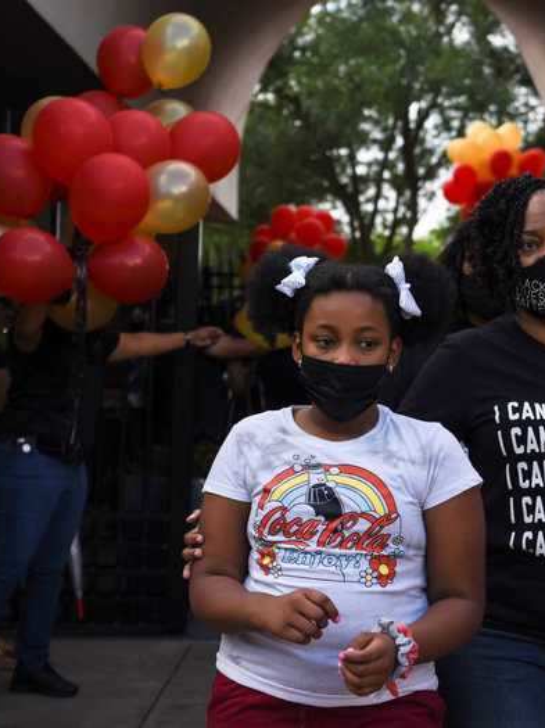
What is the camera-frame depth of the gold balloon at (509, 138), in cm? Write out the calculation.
Opposite edges: (509, 121), (509, 151)
Physical size parallel to the image plane ≈ 25.0 cm
Size in the image = 151 - 121 = 30 px
Focal length ≈ 1410 px
Depth = focal length * physical size / size in the image = 1410 * 25.0 / 30 = 1175.0 cm
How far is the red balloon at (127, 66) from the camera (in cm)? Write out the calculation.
Opposite edges: (125, 25), (125, 98)
Physical size parallel to the image plane ≈ 30.0 cm
Size in the image = 98 - 25 = 73 px
Depth = focal length * physical size / size in the image = 1410 * 30.0 / 73 = 579.5 cm
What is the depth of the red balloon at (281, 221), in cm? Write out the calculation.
Opposite edges: (283, 204), (283, 239)
Physical size parallel to the image plane ≈ 34.0 cm
Size in the image = 239 - 204 = 35 px
Depth = focal length * physical size / size in the image = 1410 * 34.0 / 35 = 1369.7 cm
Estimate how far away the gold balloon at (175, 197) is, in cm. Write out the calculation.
Opposite edges: (175, 159), (175, 234)
Physical size parallel to the image plane ≈ 28.9 cm
Size in the image = 234 - 159 = 75 px
Depth = focal length * physical size / size in the image = 1410 * 28.9 / 75 = 543.3 cm
